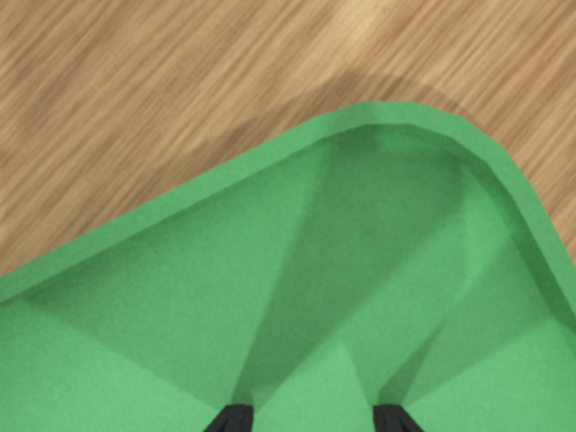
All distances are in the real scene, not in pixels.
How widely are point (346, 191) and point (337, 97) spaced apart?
2.4cm

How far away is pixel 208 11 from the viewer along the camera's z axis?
0.119 meters

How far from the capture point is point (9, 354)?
11.5cm

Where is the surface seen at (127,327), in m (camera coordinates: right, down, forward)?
(-0.039, 0.027, 0.114)

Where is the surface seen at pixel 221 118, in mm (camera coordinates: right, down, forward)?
(-17, -25, 118)

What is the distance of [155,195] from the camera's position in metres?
0.118

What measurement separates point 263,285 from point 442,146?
0.055 metres

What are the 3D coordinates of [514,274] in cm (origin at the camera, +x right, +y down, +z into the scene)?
(5.6, 1.4, 11.2)

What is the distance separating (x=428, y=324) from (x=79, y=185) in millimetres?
94

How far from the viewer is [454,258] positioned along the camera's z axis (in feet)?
0.368

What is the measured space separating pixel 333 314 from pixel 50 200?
0.251 feet

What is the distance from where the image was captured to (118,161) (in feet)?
0.388

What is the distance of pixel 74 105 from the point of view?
119 mm

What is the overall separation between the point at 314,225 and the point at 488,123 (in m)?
0.052

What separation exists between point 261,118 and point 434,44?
0.048 metres

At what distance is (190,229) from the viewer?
0.114 metres

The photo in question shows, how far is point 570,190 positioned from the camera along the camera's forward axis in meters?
0.115

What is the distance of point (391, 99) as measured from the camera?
117mm
